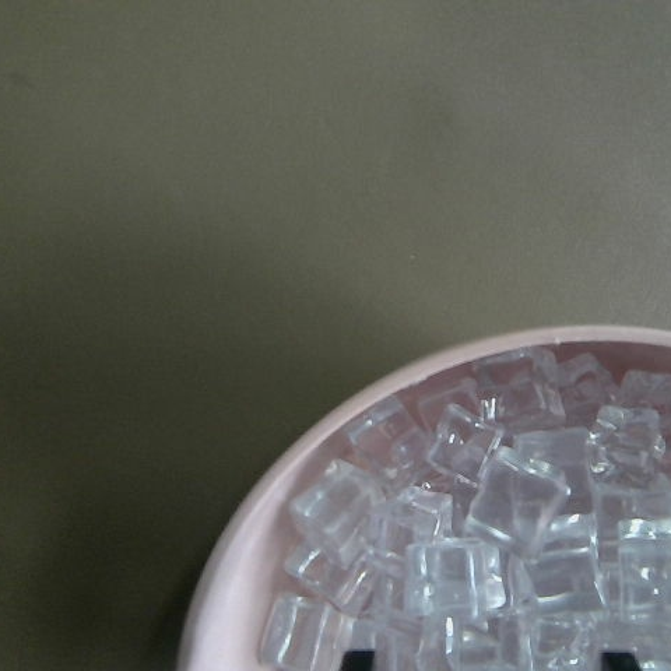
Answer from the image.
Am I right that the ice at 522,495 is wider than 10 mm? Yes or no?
Yes
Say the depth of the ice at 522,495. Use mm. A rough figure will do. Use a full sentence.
The camera's distance to the ice at 522,495 comes out to 187 mm.
